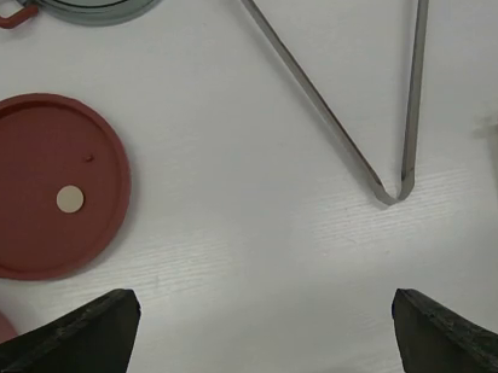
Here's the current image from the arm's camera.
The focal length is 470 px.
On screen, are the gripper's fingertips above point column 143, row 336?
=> yes
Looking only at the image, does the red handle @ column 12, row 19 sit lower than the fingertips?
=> no
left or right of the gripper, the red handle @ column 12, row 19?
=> left
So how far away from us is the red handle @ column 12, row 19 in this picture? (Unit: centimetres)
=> around 36.1 cm
